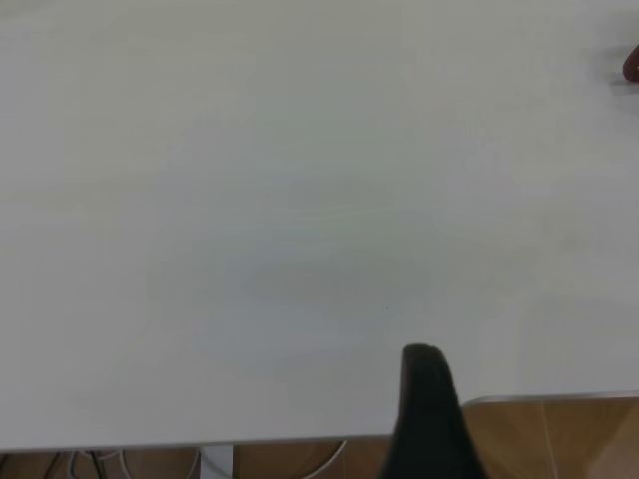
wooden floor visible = YES.
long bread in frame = NO.
